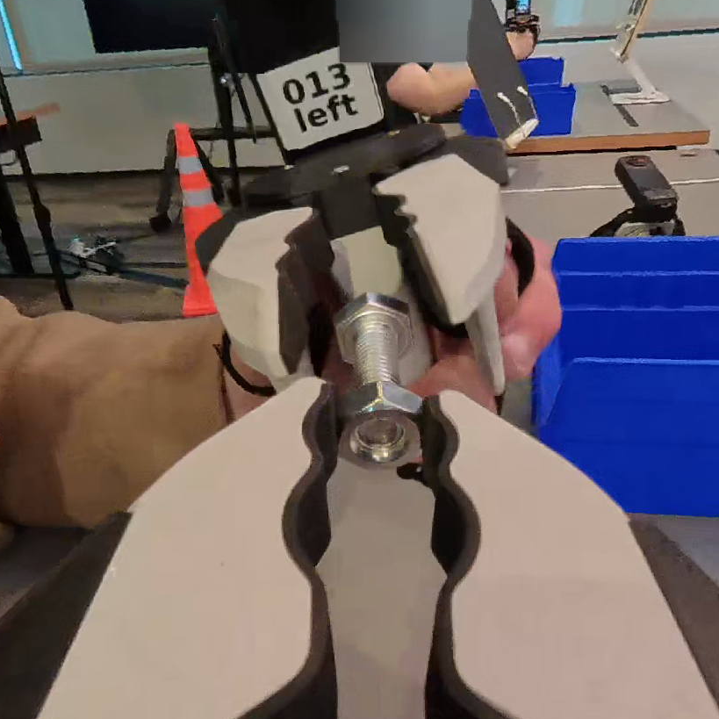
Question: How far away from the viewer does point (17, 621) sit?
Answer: 3.0 inches.

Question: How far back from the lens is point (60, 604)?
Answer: 3.1 inches.

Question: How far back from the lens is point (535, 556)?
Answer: 3.4 inches.

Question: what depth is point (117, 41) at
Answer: 159.8 inches.

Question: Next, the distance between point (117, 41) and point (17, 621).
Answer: 176.8 inches.

